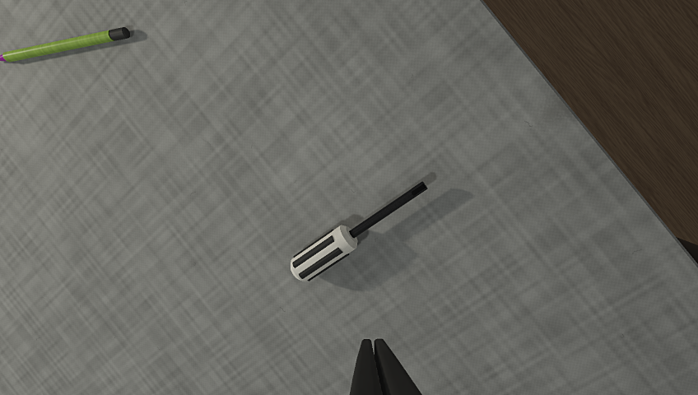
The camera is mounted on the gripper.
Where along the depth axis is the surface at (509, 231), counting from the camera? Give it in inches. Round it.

10 inches from the camera.

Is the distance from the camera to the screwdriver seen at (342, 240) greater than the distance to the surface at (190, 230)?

no

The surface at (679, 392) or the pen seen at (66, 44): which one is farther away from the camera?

The pen seen at (66, 44) lies farther out.

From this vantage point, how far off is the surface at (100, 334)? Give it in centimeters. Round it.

About 33 centimeters.

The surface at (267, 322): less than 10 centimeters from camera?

no

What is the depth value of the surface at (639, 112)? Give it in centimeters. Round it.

104 centimeters or so.

